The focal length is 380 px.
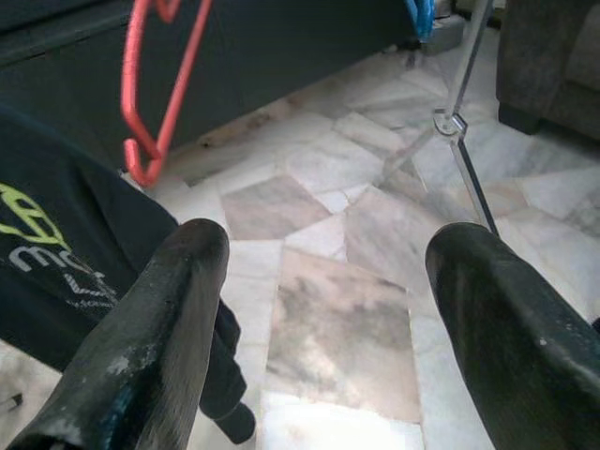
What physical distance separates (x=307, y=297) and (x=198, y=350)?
0.785 metres

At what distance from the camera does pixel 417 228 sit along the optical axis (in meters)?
0.939

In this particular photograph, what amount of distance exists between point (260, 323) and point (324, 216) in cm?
33.4

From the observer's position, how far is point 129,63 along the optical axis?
0.737ft

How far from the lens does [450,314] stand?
0.089m

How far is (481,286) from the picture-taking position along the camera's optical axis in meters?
0.075

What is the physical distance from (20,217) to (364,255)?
0.741 meters

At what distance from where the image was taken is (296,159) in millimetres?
1161

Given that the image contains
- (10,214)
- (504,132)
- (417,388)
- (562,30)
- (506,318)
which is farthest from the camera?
(504,132)

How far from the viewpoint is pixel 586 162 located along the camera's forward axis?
99.6 centimetres

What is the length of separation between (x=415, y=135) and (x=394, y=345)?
68.5cm

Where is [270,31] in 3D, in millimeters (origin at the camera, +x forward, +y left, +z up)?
(899, 78, 477)

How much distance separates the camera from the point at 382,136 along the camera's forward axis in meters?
1.183

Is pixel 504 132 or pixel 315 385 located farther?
pixel 504 132

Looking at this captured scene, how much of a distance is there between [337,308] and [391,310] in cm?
11.4

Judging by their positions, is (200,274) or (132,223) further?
(132,223)

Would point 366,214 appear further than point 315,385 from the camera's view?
Yes

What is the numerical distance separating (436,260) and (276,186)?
1013 mm

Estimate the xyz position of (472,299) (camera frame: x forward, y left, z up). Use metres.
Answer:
(0.078, -0.035, -0.015)

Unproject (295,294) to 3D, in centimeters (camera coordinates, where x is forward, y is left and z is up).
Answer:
(85.7, 1.6, -15.0)

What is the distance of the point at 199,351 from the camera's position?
76 mm

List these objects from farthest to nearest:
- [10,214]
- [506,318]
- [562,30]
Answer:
[562,30]
[10,214]
[506,318]

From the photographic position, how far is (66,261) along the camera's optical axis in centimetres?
28.3
